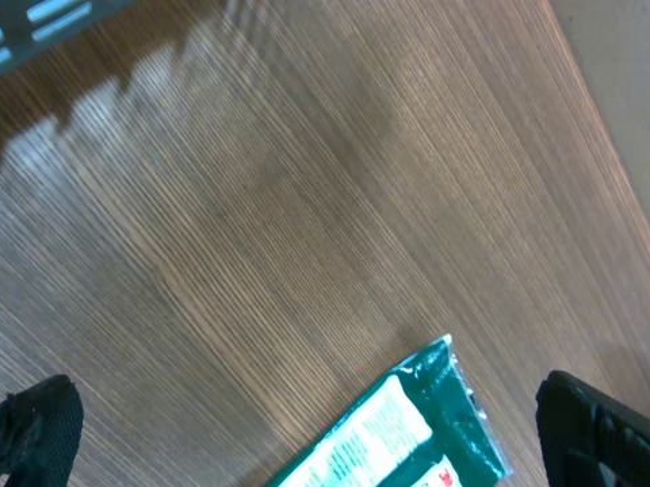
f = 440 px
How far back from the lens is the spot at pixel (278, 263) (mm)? The camera is 263 mm from the spot at pixel (278, 263).
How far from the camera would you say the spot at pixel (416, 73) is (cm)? Close to 30.9 cm.
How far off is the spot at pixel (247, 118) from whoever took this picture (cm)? The depth is 25.5 cm.
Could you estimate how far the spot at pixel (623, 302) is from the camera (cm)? That's 41.2 cm.
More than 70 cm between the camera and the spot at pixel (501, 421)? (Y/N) N.
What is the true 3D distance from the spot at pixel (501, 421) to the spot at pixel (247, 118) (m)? roughly 0.294 m
